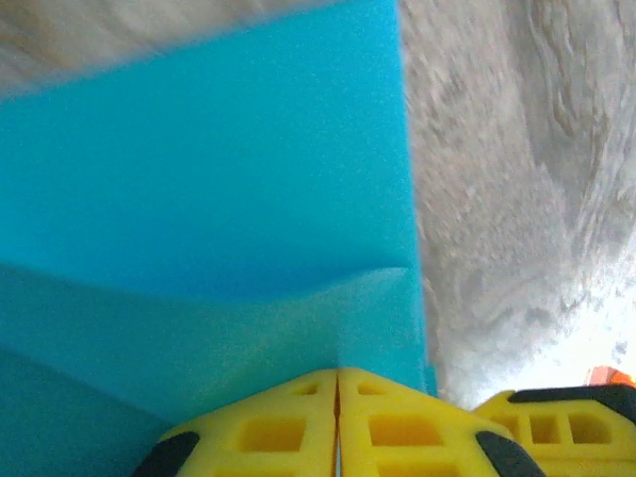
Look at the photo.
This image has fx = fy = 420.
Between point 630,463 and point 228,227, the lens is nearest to point 228,227.
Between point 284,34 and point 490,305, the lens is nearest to point 284,34.
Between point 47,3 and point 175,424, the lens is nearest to point 47,3.
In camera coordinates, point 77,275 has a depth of 49 mm.
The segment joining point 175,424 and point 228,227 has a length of 32 mm.
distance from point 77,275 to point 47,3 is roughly 29 mm
